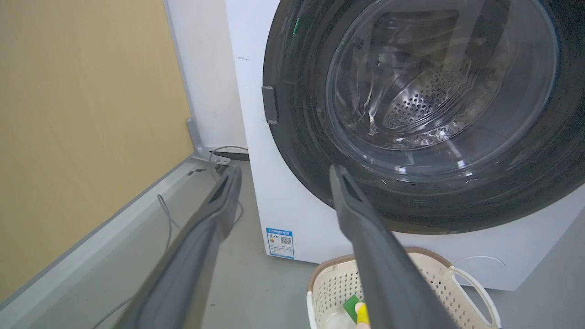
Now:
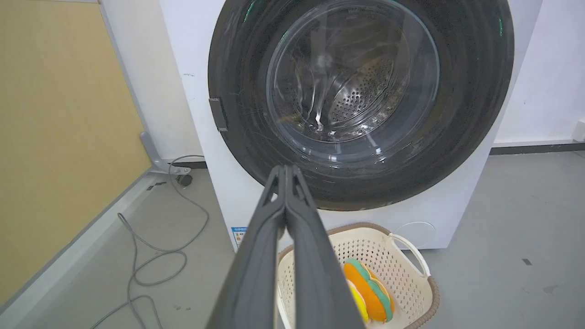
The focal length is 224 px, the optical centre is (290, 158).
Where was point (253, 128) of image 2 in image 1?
[306, 123]
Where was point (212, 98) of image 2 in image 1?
[265, 86]
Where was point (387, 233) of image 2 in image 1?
[448, 265]
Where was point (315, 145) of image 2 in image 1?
[372, 150]
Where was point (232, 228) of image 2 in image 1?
[267, 229]
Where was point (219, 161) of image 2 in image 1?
[263, 156]
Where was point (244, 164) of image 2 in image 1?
[290, 163]
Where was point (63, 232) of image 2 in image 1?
[107, 206]
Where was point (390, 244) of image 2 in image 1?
[448, 278]
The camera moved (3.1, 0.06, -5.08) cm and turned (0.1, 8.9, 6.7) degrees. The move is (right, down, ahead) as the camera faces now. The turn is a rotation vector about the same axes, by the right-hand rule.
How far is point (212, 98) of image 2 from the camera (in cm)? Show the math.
Same point in image 1: (265, 86)
Lens distortion: small
Corrected for the turn = (265, 86) rotated by (-0.1, -8.9, -6.7) degrees = (220, 90)
Shift in x = 220 - 212 = 8 px, too small to triangulate
Estimated depth ~ 39.3 cm
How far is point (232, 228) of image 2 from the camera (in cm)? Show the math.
Same point in image 1: (267, 229)
Lens distortion: small
Corrected for the turn = (267, 229) rotated by (-0.1, -8.9, -6.7) degrees = (240, 236)
Shift in x = 240 - 232 = 8 px, too small to triangulate
Estimated depth ~ 60.6 cm
